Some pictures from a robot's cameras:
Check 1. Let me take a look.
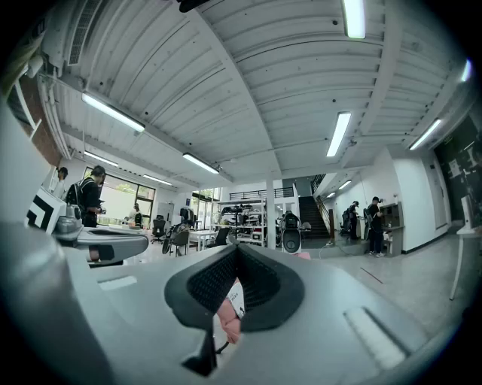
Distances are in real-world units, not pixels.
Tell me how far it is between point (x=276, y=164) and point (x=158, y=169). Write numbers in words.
Thirteen feet.
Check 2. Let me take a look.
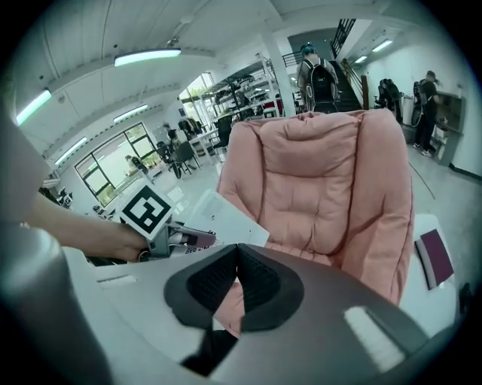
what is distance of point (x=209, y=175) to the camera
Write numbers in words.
Eight feet.
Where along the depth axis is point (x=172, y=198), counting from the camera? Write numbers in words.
Eight feet.
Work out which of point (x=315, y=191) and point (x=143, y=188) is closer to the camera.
Point (x=143, y=188).
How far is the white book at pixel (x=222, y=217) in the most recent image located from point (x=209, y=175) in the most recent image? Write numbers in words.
Eight feet.
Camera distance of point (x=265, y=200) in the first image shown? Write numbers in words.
Twelve feet.
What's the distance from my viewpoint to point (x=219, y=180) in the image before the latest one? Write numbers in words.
Fifteen feet.
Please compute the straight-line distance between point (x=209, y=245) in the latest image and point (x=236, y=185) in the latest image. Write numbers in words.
One foot.
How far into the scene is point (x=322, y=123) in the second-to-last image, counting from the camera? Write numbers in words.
Six feet.
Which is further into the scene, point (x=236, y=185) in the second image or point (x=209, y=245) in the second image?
Point (x=236, y=185) in the second image.
